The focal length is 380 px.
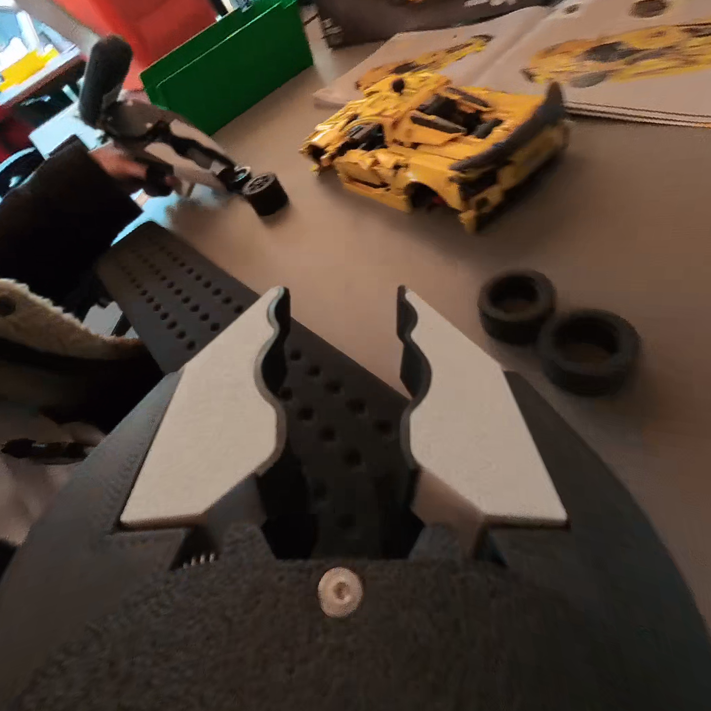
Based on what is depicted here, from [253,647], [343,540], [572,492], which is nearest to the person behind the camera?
[253,647]

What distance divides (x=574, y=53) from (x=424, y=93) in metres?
0.181

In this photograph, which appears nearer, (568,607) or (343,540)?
(568,607)

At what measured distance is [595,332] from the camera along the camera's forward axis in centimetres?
20.7

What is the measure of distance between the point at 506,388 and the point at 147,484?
0.251 ft

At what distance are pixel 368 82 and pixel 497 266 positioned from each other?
0.418 m

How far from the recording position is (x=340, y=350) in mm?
258

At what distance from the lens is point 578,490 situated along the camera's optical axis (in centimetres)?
6.9

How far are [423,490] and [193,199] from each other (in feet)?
1.869

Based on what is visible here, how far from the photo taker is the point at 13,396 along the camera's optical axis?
31.4 centimetres

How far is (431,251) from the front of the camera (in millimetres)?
299

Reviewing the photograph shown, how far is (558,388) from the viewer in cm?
20.8

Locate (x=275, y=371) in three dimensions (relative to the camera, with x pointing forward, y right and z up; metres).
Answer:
(0.103, -0.022, -0.004)

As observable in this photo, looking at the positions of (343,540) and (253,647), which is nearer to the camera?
(253,647)

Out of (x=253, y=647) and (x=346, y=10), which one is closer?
(x=253, y=647)

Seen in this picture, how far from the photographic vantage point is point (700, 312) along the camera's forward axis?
20.4 centimetres

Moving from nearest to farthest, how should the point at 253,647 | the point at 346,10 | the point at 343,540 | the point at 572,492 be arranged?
the point at 253,647 → the point at 572,492 → the point at 343,540 → the point at 346,10

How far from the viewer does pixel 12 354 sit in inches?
12.07

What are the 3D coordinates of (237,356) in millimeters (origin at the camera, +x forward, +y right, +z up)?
(98, -31, 0)

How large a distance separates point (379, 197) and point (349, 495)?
27.4 cm

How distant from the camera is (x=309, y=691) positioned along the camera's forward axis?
0.144 feet

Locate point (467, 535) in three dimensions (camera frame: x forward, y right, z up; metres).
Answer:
(0.067, 0.019, -0.030)

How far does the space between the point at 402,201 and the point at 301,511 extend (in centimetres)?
26.0
